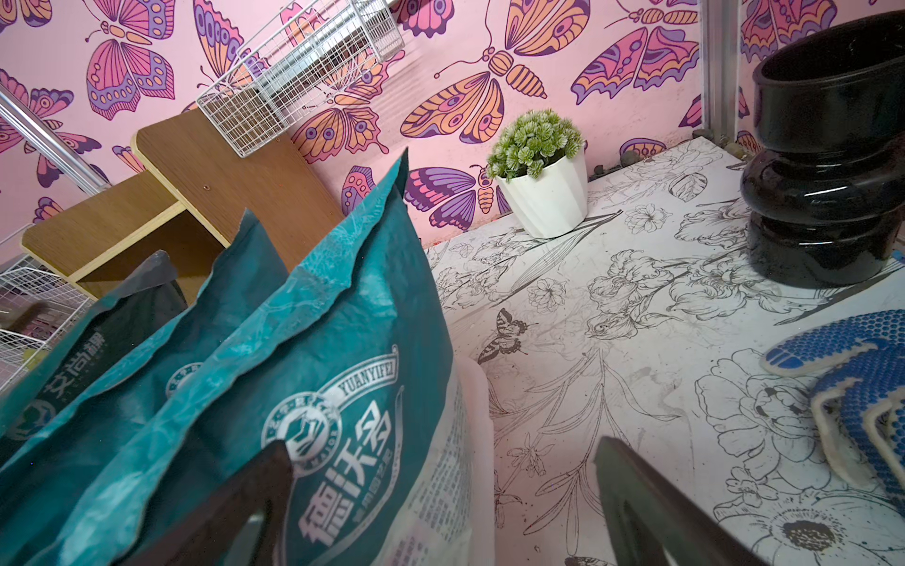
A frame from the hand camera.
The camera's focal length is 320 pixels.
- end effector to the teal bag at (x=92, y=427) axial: 0.03 m.
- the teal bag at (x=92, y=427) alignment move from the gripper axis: 0.15 m to the left, then 0.02 m down.
